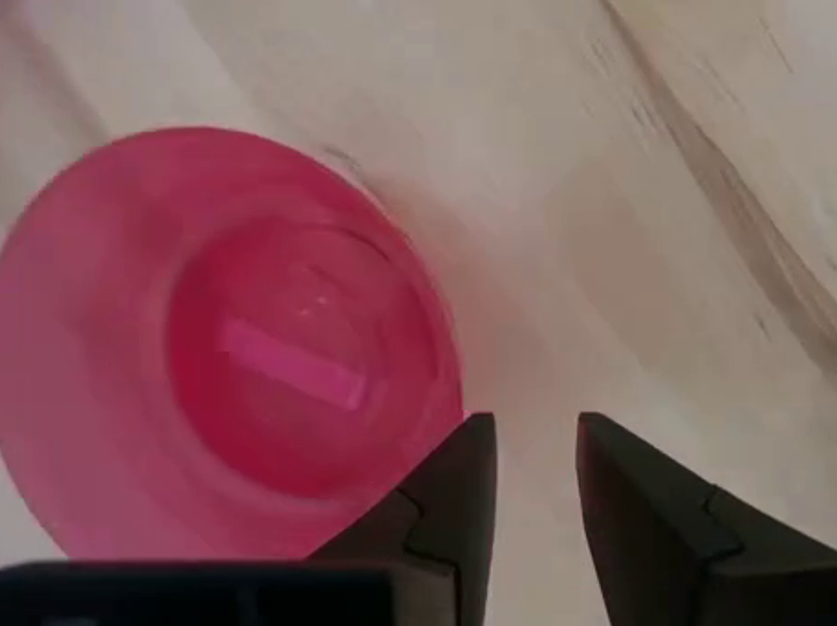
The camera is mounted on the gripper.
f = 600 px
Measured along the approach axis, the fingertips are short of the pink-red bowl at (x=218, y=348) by 7 centimeters.
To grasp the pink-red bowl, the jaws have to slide left.
